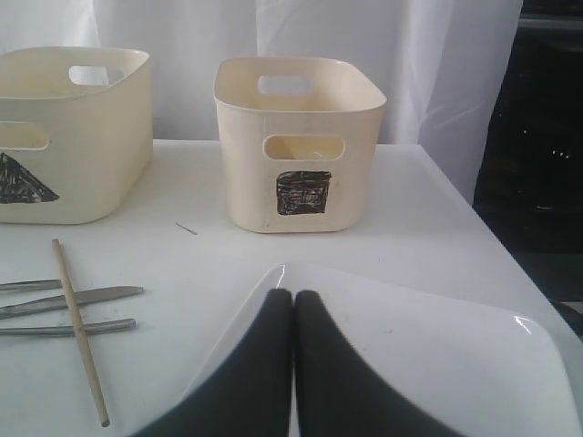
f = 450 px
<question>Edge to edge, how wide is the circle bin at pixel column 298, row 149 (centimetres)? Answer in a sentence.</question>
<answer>The width of the circle bin at pixel column 298, row 149 is 14.2 cm.</answer>
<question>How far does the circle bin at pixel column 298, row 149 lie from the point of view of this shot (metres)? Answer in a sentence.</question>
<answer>From the lens, the circle bin at pixel column 298, row 149 is about 0.629 m away.</answer>
